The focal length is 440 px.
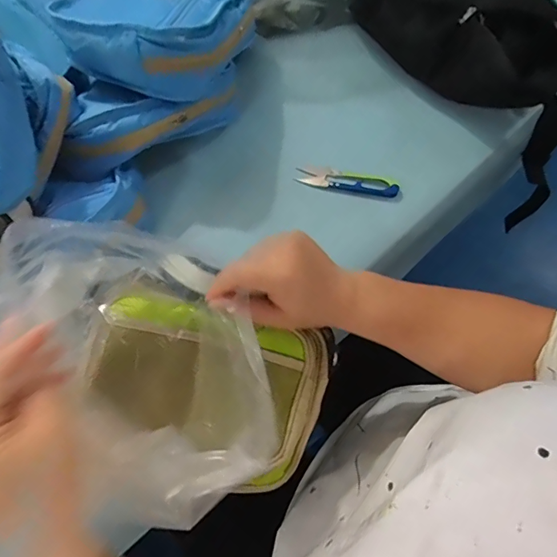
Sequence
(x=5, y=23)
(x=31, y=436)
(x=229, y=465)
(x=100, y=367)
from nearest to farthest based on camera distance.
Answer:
(x=31, y=436) → (x=229, y=465) → (x=100, y=367) → (x=5, y=23)

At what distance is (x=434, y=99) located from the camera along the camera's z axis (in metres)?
0.547

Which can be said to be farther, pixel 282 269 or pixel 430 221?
pixel 430 221

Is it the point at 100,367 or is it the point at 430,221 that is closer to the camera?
the point at 100,367

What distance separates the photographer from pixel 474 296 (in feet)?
1.334

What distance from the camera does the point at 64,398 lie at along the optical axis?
0.939ft

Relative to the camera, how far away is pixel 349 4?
0.582 m

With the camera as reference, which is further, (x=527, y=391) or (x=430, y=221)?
(x=430, y=221)

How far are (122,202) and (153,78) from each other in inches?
5.08

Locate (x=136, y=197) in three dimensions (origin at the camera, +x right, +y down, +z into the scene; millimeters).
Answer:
(-149, -86, 463)

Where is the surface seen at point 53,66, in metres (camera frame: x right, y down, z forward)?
(-0.262, -0.247, 0.508)

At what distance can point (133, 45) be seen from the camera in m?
0.416

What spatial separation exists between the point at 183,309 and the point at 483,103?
429mm

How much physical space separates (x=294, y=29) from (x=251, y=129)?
157 mm

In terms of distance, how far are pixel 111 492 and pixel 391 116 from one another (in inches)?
17.90

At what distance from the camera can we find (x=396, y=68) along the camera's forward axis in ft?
1.862

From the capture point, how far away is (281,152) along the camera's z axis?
0.532m

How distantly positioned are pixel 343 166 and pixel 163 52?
229 millimetres

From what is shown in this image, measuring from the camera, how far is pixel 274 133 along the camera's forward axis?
0.544m

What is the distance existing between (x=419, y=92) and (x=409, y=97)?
0.023 meters

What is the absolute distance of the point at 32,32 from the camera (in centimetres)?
49.6

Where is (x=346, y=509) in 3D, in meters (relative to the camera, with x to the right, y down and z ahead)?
(0.063, 0.211, 0.410)

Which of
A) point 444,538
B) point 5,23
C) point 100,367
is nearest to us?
point 444,538
